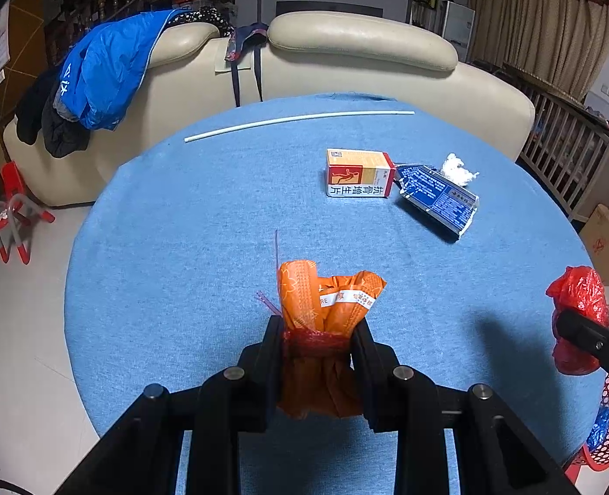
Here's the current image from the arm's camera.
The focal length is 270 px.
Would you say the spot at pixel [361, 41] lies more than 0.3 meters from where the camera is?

yep

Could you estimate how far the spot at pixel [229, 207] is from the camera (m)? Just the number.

0.306

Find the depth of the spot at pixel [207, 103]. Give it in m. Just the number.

0.665

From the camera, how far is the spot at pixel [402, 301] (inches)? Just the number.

8.9

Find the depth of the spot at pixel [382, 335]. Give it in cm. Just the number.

20.4

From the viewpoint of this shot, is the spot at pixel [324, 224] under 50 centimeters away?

yep

